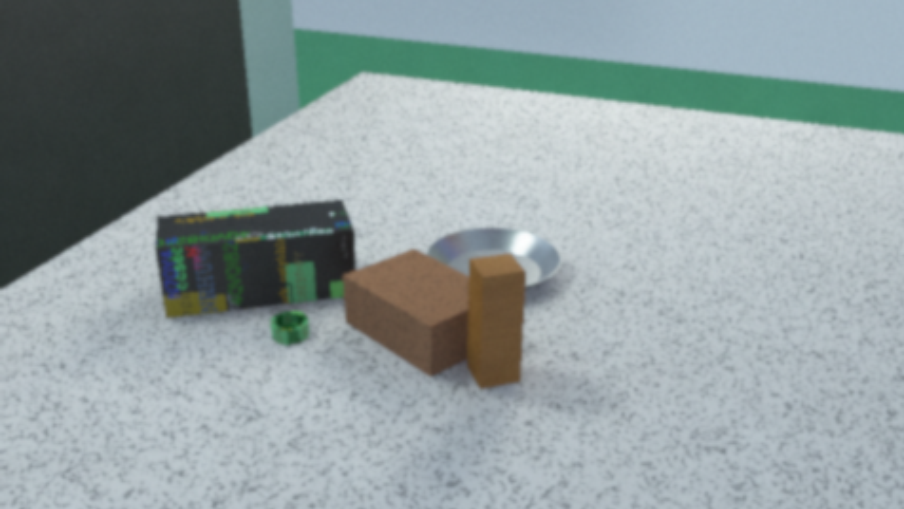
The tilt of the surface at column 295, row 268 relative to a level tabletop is 90°.
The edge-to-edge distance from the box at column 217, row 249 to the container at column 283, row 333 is 4.3 centimeters.
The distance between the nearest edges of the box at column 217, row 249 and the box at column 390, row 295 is 3.6 centimeters.
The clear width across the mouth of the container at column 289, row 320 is 2.9 centimeters.
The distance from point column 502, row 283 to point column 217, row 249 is 30.4 centimeters.
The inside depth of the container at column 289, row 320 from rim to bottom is 1.2 centimeters.
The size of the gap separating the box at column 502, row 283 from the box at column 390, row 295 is 1.0 centimeters.
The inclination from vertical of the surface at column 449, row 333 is 0°.
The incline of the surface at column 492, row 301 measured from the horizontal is 90°.
